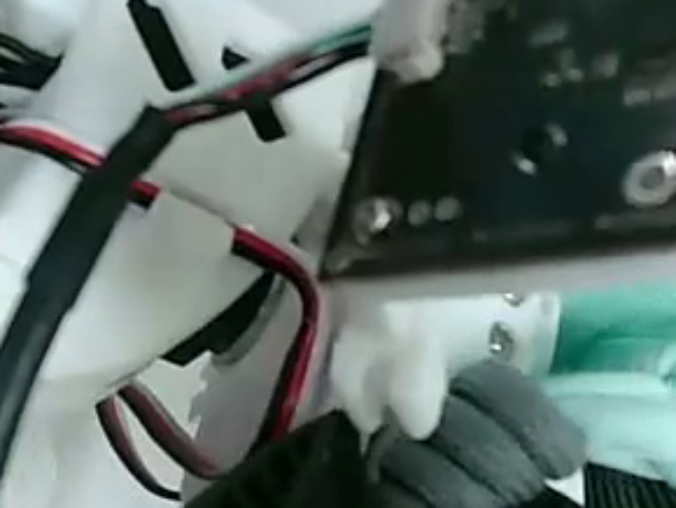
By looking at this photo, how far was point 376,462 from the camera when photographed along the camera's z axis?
122mm

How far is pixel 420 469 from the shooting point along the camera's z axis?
0.394 ft

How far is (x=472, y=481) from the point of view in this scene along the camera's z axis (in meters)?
0.120

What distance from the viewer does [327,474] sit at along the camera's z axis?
11.6 cm

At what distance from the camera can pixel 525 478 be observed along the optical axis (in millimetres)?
120
